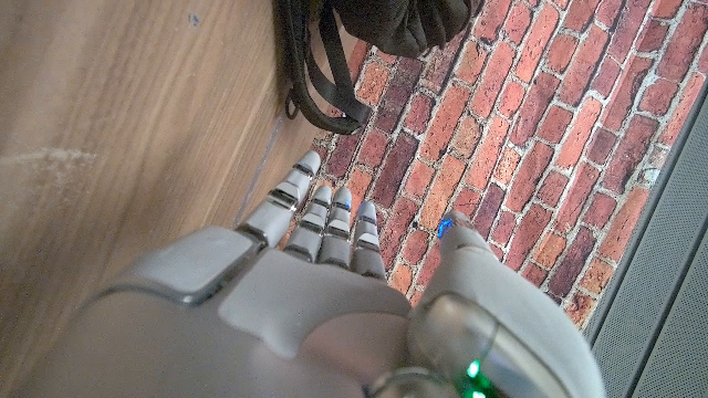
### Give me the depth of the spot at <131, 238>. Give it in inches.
7.3

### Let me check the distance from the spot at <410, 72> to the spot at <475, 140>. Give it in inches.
9.1

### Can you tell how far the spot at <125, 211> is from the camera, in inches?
6.7

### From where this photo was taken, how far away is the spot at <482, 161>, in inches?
25.4

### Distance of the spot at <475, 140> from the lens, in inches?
25.1

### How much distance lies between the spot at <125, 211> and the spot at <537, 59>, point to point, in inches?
33.6

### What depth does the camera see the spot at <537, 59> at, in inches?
24.9

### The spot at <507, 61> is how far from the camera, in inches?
24.6

